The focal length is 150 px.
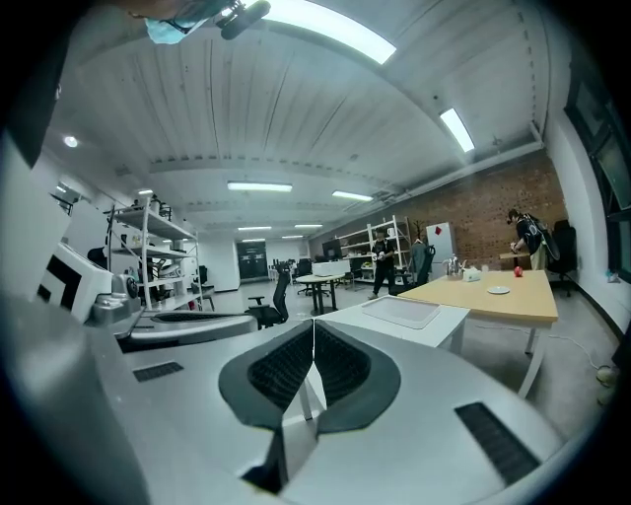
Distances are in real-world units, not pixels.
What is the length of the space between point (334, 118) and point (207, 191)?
118.79 inches

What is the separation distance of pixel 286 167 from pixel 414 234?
372.1cm

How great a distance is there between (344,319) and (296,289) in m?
4.818

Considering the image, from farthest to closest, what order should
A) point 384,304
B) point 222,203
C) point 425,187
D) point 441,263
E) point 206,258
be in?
1. point 206,258
2. point 222,203
3. point 425,187
4. point 441,263
5. point 384,304

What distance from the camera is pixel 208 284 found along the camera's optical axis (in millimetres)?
5755

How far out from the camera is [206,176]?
90.18 inches

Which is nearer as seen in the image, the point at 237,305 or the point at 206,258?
the point at 237,305

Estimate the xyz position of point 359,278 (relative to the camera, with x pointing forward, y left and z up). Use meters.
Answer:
(4.902, -1.515, -1.044)

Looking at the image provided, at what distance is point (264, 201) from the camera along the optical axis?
13.201 ft

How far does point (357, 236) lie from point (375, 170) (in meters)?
2.940

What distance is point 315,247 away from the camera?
22.588 ft

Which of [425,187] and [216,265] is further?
[216,265]

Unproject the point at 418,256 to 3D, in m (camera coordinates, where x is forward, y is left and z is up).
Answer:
(3.136, -2.477, -0.212)

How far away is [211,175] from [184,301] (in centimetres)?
235.9

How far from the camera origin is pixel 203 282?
5.330m

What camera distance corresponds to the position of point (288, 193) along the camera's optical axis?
376.1 centimetres

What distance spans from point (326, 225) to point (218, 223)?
444.2cm

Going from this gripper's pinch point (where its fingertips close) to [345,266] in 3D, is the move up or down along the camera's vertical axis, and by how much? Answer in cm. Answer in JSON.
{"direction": "down", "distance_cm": 32.1}

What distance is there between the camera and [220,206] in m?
3.605

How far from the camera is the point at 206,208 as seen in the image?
3440mm

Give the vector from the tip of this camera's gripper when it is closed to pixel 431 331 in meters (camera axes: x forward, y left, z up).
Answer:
(0.356, -0.477, -0.286)

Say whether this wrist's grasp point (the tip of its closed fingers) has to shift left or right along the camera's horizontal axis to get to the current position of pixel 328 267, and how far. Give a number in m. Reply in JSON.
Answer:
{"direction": "right", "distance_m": 0.269}

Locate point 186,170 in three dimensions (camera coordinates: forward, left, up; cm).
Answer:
(175.1, 202.7, 123.4)

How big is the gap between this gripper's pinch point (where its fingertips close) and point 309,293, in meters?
4.623

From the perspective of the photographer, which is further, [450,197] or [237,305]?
[237,305]

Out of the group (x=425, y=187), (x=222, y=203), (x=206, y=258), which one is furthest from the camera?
(x=206, y=258)

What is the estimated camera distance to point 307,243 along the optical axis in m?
7.212
